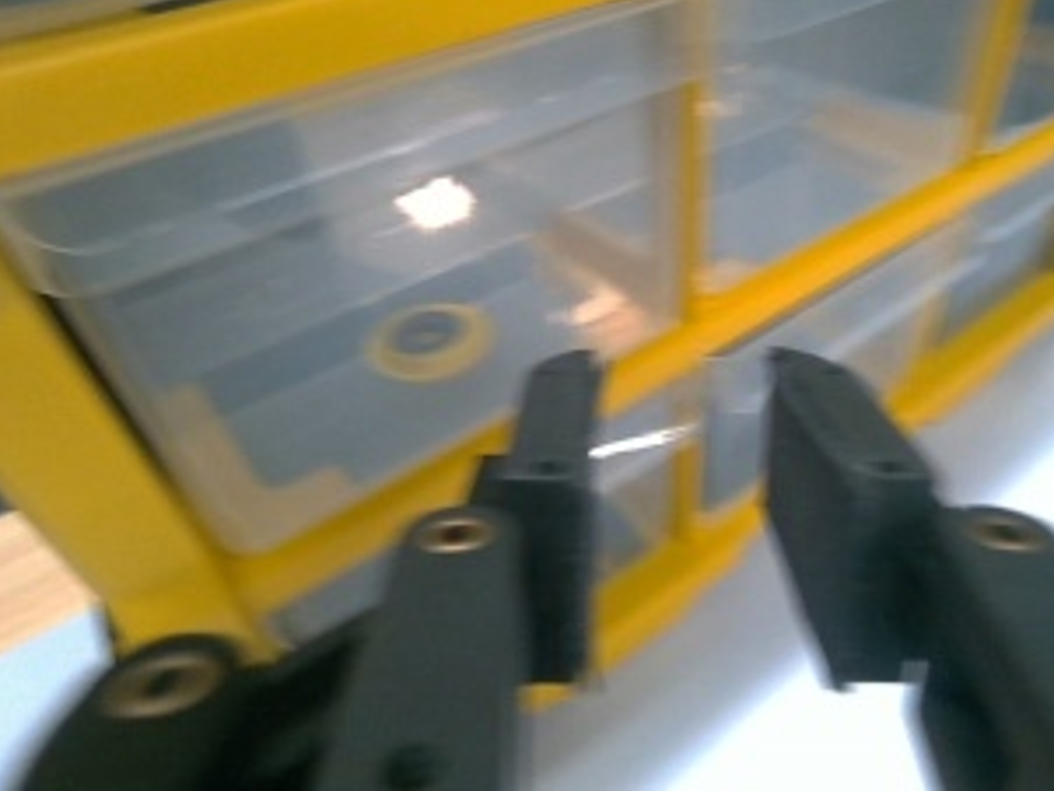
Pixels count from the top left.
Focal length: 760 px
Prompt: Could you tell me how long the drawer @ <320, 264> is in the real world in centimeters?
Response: Along its longest axis, the drawer @ <320, 264> measures 11.4 cm.

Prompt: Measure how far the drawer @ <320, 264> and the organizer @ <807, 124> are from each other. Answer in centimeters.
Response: The distance of the drawer @ <320, 264> from the organizer @ <807, 124> is about 12.6 cm.

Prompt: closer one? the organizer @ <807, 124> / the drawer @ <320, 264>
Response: Of the two, the organizer @ <807, 124> and the drawer @ <320, 264>, the one nearest the camera is the drawer.

